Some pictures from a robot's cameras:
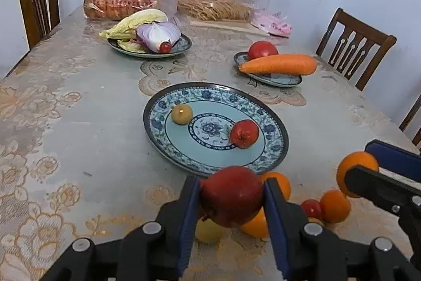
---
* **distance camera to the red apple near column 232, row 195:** 4.1 in
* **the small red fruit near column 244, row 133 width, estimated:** 1.2 in
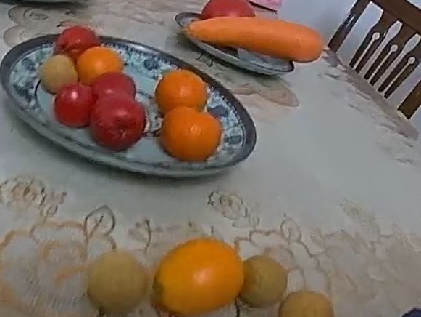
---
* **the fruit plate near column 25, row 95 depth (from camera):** 9.6 in
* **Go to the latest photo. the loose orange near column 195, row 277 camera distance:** 6.7 in
